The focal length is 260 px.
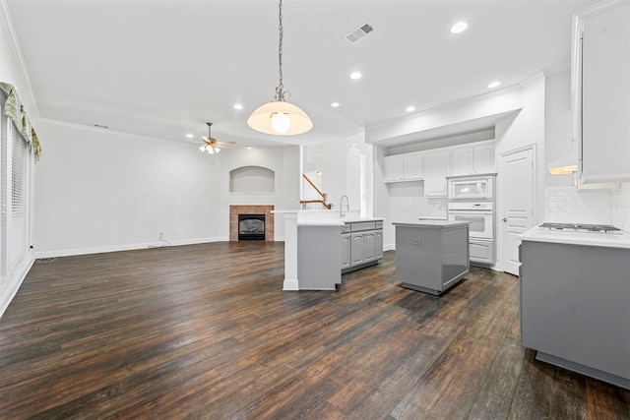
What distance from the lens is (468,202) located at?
4.86 meters

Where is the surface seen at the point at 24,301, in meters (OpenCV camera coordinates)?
(-3.44, 1.08, 3.04)

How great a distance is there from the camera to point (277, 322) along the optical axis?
8.30ft

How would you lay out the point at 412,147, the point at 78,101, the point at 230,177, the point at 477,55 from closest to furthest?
the point at 477,55, the point at 78,101, the point at 412,147, the point at 230,177

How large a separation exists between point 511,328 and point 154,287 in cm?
429

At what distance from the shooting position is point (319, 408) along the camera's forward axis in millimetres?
1432

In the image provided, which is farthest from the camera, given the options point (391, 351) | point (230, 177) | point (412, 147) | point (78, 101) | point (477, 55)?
point (230, 177)

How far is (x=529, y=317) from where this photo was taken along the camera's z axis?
1897 mm

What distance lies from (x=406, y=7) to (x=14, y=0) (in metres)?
3.78

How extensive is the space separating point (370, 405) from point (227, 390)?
86 cm

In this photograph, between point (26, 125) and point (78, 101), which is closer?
point (26, 125)

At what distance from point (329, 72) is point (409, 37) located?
46.9 inches

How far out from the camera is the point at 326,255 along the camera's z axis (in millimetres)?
3479

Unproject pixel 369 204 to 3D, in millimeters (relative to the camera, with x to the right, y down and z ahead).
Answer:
(1417, -153, 6676)

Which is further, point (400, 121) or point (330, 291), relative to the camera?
point (400, 121)

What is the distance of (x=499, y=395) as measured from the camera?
5.05 ft

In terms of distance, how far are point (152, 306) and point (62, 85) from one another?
4024 millimetres

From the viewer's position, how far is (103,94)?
14.8ft

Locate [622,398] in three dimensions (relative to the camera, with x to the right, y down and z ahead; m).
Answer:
(1.81, 1.11, 1.52)

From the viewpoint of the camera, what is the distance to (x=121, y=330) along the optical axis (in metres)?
2.38

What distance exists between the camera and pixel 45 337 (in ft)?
7.30

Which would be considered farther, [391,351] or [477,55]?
[477,55]

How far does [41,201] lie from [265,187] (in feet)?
18.6
